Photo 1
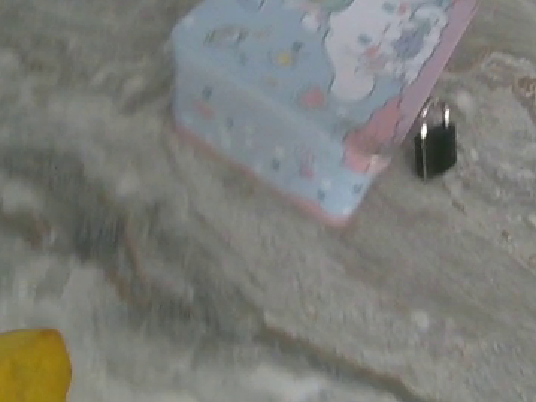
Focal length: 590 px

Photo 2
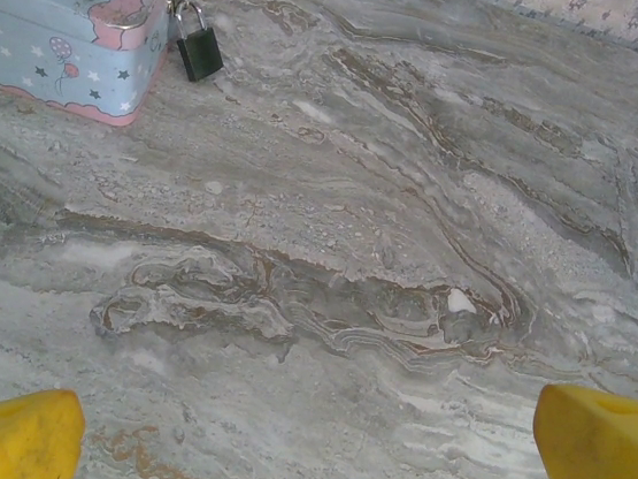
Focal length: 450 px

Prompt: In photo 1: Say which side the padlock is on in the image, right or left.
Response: right

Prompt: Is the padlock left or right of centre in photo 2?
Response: left

